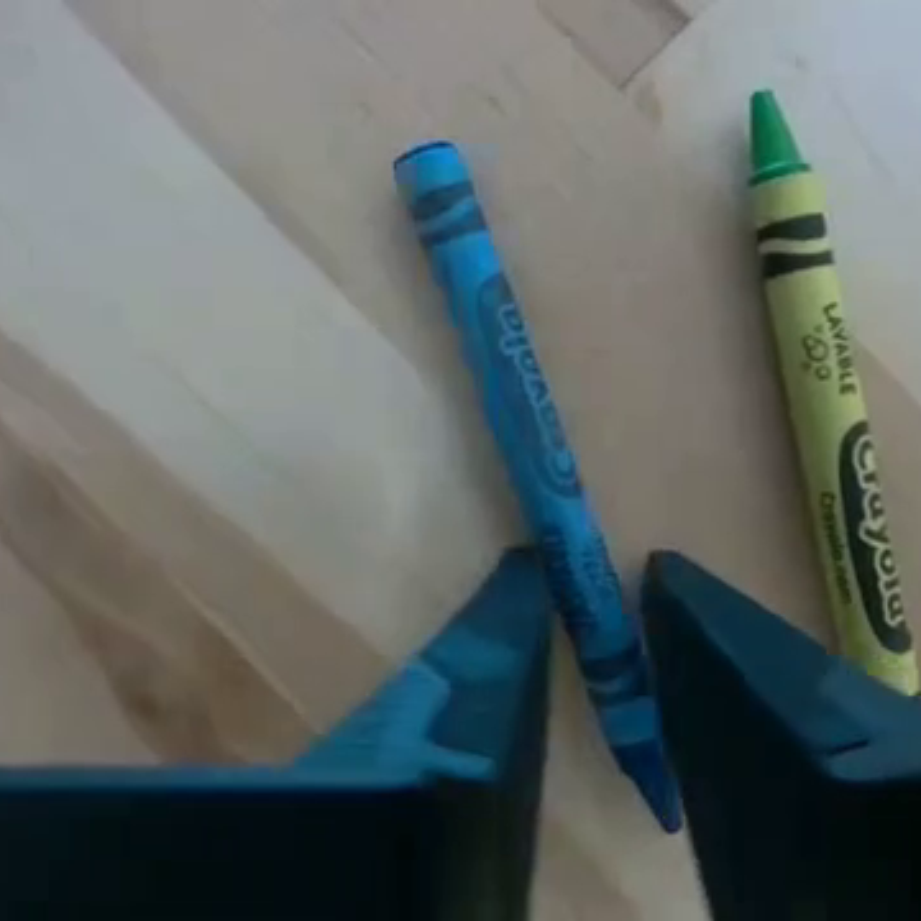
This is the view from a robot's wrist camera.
The physical length of the blue crayon near <433, 177> comes to roughly 0.088 m.
